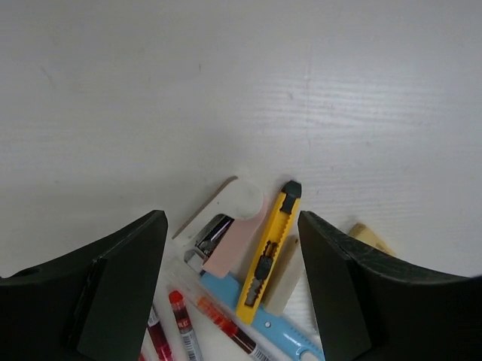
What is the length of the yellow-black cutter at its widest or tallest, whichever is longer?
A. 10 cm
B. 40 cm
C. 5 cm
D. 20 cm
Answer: A
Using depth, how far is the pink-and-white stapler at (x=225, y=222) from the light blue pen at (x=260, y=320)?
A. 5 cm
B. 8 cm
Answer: B
